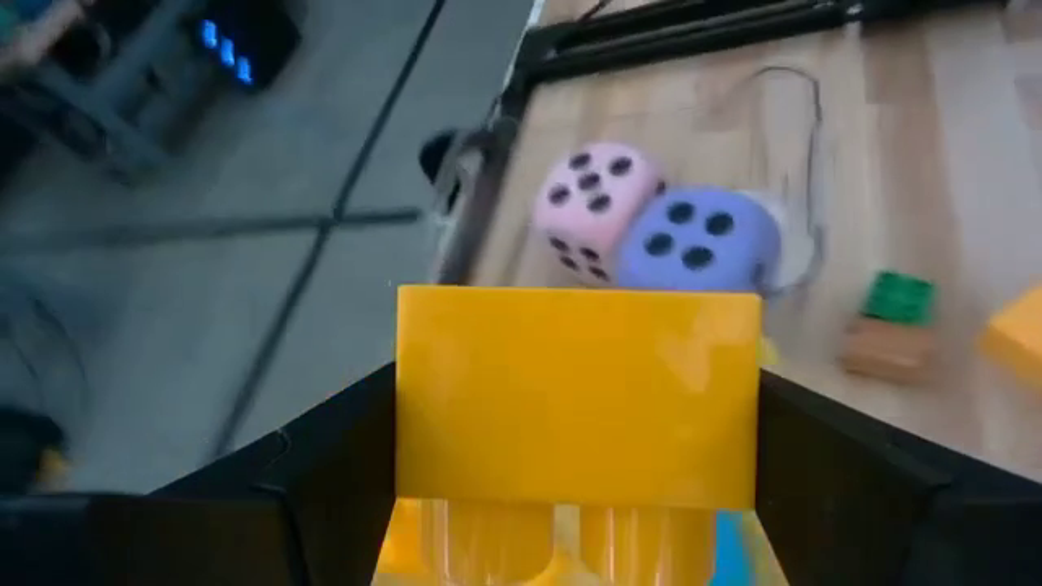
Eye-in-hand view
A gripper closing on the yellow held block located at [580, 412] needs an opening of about 3.6 cm.
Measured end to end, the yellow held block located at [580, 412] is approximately 6.3 cm.
